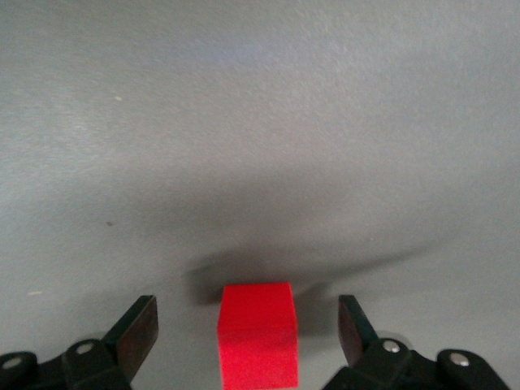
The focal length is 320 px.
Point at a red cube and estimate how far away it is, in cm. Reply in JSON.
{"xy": [257, 333], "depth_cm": 12.4}
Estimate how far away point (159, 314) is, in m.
0.16
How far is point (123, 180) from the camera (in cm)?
14.7
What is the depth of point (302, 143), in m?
0.14
